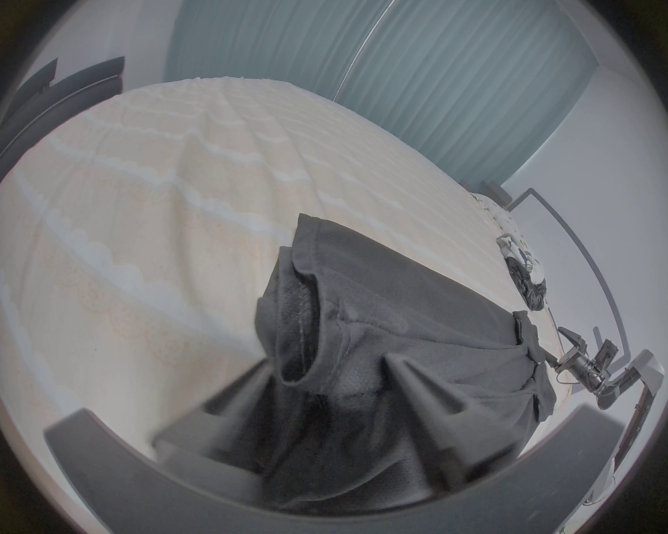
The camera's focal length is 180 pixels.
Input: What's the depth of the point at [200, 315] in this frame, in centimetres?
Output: roughly 7.3 centimetres
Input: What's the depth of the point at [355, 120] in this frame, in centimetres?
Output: roughly 60.9 centimetres
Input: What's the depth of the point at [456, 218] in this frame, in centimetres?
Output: roughly 41.8 centimetres
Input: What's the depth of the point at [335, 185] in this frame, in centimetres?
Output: roughly 19.8 centimetres
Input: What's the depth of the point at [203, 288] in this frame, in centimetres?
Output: roughly 8.0 centimetres
